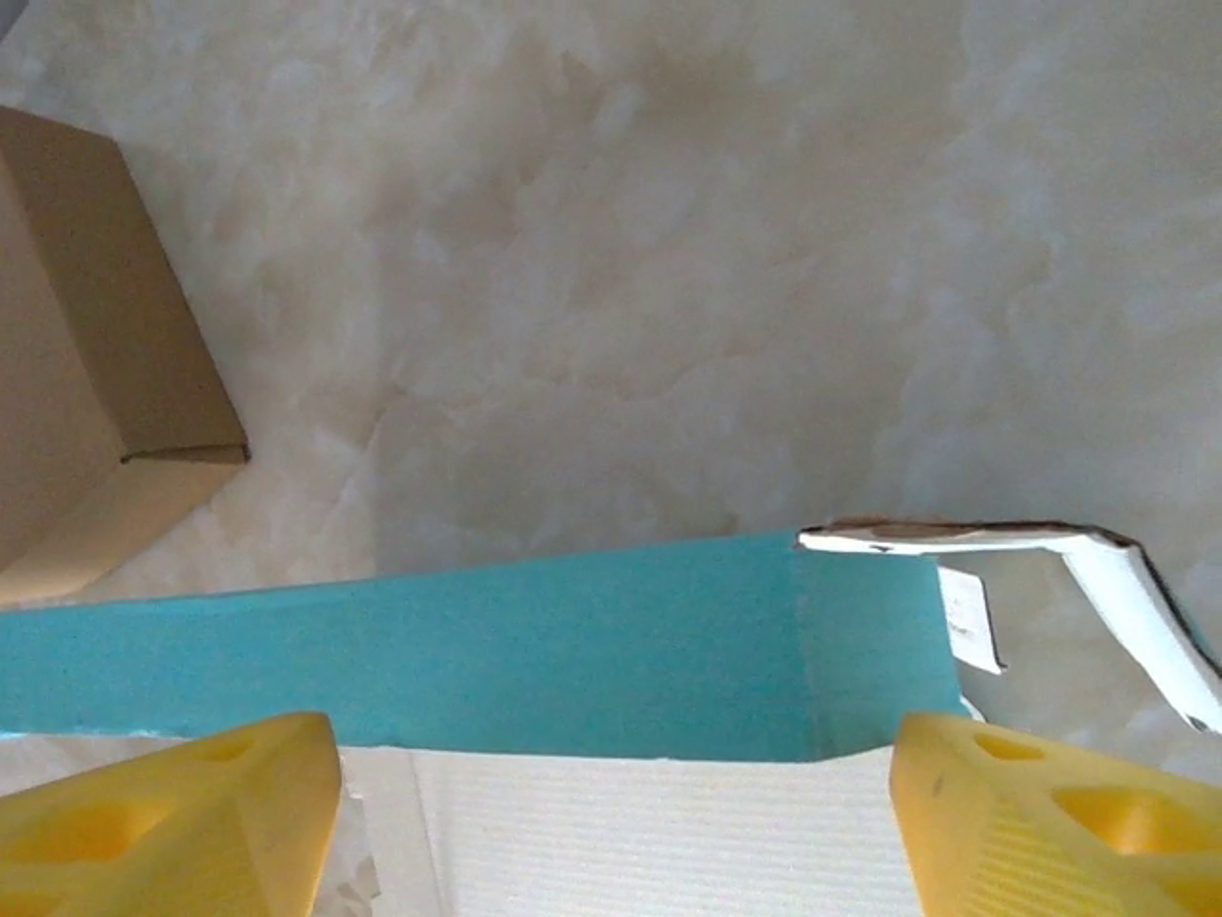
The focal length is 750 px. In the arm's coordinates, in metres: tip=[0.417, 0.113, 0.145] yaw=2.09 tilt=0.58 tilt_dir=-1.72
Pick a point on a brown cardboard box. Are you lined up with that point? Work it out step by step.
Brown cardboard box: at (121, 430)
Where the gripper would land: (627, 740)
Error right in the picture ≈ -0.238 m
Error up in the picture ≈ 0.031 m
Picture right, in the arm's axes = (cos(yaw), sin(yaw)) = (cos(2.09), sin(2.09)) = (-0.496, 0.868)
Picture up, in the arm's axes = (-sin(yaw), cos(yaw)) = (-0.868, -0.496)
Move = error right × picture right + error up × picture up = -0.238 × (-0.496, 0.868) + 0.031 × (-0.868, -0.496) = (0.091, -0.222) m
Target = tip + move = (0.417, 0.113) + (0.091, -0.222) = (0.508, -0.109) m
Distance to move = √(0.091² + (-0.222)²) = 0.240 m
Lined up (within 0.02 m)? 0.240 ≥ 0.02, so no
